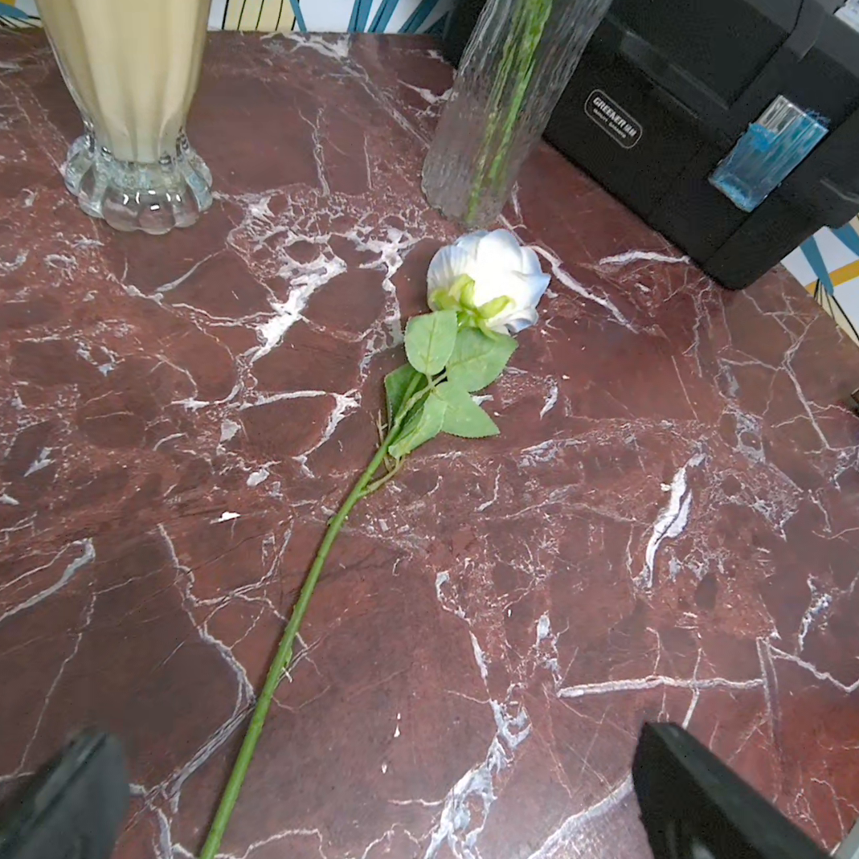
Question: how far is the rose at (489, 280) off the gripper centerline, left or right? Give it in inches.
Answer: Right 2.8 inches

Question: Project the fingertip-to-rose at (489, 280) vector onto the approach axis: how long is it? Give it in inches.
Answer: ~11.5 inches

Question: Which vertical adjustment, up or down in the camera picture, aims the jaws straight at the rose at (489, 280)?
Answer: Up

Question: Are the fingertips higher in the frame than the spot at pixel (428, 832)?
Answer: Yes

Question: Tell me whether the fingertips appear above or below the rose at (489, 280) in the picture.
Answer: Below

